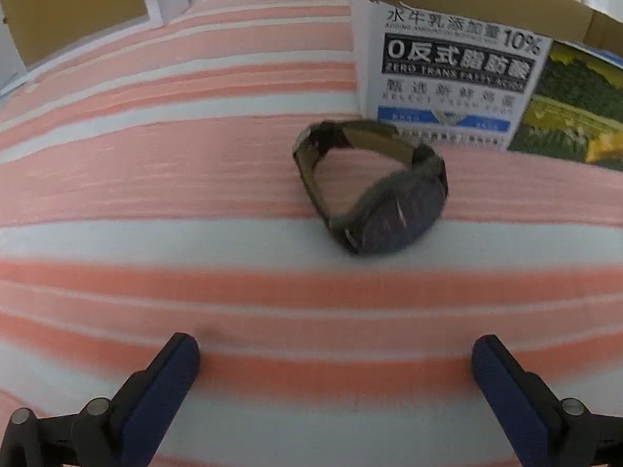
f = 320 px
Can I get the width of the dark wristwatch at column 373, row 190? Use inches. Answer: Somewhere near 2.0in.
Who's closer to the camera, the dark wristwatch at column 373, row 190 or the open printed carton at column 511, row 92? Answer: the dark wristwatch
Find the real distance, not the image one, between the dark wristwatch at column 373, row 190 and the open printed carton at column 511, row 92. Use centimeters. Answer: Straight line: 10.1cm.
